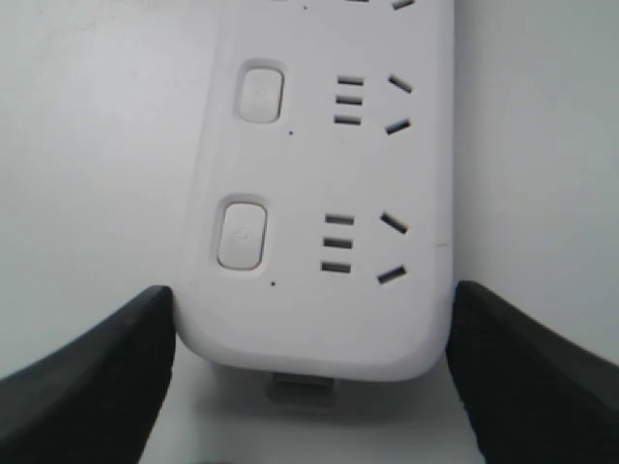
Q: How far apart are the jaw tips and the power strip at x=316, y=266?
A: 2.4 centimeters
